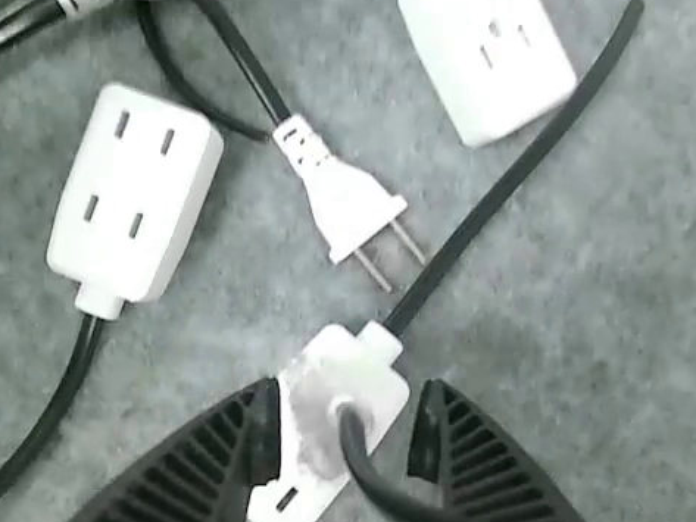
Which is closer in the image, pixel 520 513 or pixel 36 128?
pixel 520 513

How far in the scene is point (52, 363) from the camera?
0.594ft

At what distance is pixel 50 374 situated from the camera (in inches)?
7.10

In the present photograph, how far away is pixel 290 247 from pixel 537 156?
0.255 feet

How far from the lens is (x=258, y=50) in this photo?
0.663 feet

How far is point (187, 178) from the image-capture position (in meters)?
0.17

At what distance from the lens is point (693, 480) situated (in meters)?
0.19

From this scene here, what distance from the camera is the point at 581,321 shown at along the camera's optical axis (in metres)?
0.20

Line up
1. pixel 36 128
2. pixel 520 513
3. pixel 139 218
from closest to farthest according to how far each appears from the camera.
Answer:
pixel 520 513 < pixel 139 218 < pixel 36 128

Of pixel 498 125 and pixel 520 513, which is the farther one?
pixel 498 125

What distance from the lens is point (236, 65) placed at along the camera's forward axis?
0.20 meters

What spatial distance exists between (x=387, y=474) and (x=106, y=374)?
0.270 ft

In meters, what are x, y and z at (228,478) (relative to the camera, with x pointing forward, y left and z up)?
(0.101, 0.018, -0.034)

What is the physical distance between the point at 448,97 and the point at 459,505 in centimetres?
13.0

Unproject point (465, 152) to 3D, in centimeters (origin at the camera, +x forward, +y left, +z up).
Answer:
(20.2, -3.5, 3.2)

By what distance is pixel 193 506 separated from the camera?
0.09 metres

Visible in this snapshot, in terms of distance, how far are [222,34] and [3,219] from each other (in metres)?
0.08

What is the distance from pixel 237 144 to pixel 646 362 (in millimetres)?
133

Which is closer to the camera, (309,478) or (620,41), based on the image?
(309,478)

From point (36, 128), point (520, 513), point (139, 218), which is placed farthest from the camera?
point (36, 128)

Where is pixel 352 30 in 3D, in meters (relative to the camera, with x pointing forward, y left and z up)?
(0.206, -0.001, 0.070)

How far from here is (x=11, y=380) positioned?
17.9 cm

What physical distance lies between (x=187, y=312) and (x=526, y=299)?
0.318ft
